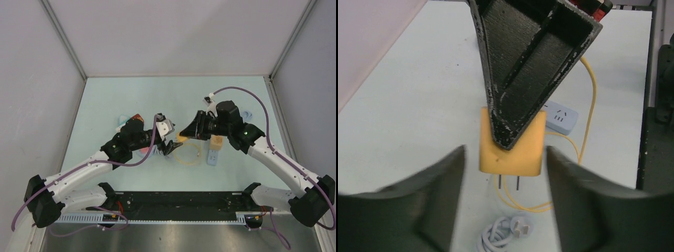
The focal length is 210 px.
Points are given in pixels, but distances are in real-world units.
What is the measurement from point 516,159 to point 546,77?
0.175 feet

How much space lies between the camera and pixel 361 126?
0.50m

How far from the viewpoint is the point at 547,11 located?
104mm

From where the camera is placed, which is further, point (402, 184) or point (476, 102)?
point (476, 102)

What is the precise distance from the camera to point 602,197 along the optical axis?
0.200 feet

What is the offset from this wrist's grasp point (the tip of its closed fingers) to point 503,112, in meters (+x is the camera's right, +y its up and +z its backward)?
(-0.001, 0.026, 0.031)

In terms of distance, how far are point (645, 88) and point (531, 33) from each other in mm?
419

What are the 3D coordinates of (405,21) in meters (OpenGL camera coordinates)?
(-0.347, 0.360, -0.688)

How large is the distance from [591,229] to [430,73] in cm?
56.3

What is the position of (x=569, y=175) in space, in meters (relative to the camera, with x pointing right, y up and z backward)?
(0.028, -0.022, -0.093)

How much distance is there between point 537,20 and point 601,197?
0.09 meters

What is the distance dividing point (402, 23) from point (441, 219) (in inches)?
30.45

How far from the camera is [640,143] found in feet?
1.22

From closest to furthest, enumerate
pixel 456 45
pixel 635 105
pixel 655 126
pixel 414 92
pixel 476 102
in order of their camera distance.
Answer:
pixel 655 126
pixel 635 105
pixel 476 102
pixel 414 92
pixel 456 45

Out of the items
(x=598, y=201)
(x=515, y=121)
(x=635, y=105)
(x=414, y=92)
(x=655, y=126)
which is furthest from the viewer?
(x=414, y=92)

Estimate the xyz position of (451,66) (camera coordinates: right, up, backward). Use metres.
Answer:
(-0.150, 0.165, -0.547)

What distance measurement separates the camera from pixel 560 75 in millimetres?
107

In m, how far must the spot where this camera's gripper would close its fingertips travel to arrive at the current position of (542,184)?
0.24

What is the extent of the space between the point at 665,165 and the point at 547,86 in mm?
344

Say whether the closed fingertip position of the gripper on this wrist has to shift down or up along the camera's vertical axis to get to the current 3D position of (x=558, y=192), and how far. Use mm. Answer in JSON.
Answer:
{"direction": "down", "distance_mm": 19}

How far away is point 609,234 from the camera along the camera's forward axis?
0.06 metres

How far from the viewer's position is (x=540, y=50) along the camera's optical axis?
109mm

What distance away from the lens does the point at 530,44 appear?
0.351 feet

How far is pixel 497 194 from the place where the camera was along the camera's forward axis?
369 mm

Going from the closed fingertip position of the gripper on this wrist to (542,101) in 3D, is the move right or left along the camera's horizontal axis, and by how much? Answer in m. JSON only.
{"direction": "right", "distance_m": 0.021}

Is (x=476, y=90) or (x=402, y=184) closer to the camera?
(x=402, y=184)
